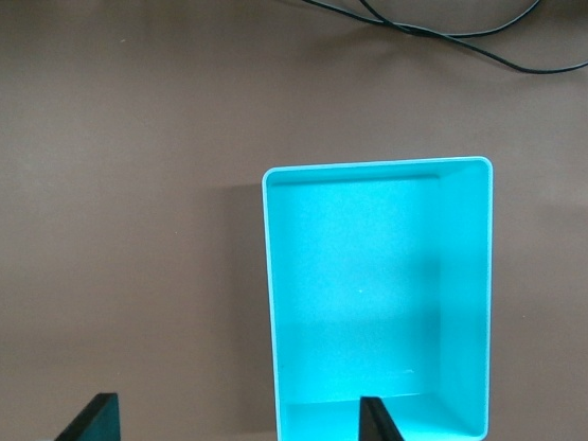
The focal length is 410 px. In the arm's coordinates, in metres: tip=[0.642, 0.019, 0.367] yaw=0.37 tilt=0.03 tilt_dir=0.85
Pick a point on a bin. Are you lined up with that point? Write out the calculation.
Bin: at (372, 296)
Spot straight below the gripper: (251, 272)
Gap right in the image ~ 0.158 m
Gap up in the image ~ -0.035 m
Image right, in the arm's axes = (cos(yaw), sin(yaw)) = (cos(0.37), sin(0.37)) = (0.932, 0.362)
Image up, in the arm's axes = (-sin(yaw), cos(yaw)) = (-0.362, 0.932)
Move = gap right * image right + gap up * image up = 0.158 * (0.932, 0.362) + (-0.035) * (-0.362, 0.932) = (0.160, 0.025) m
Goal = tip + move = (0.642, 0.019) + (0.160, 0.025) = (0.802, 0.044) m
Distance to move = sqrt(0.160**2 + 0.025**2) = 0.162 m
Lined up (within 0.02 m)? 0.162 >= 0.02, so no
